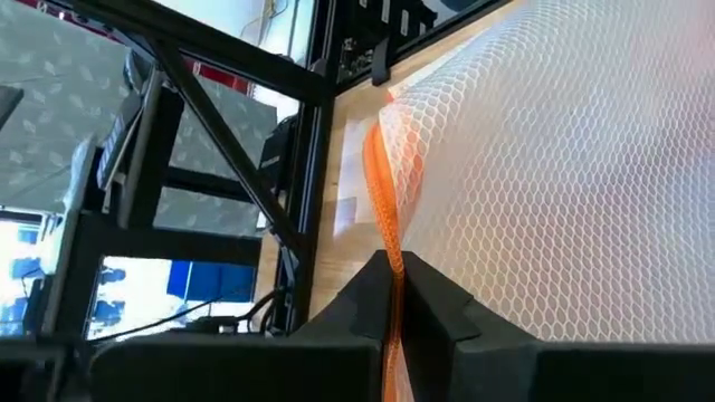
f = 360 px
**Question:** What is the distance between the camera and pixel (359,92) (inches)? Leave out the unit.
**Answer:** 18.6

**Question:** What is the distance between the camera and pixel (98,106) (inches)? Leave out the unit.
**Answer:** 61.1

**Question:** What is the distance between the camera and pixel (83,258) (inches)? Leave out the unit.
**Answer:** 27.2

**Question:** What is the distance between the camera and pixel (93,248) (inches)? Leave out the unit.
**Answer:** 27.5

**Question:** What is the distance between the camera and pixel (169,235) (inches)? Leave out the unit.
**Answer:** 30.3

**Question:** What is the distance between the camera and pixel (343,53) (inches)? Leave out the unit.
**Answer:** 21.1

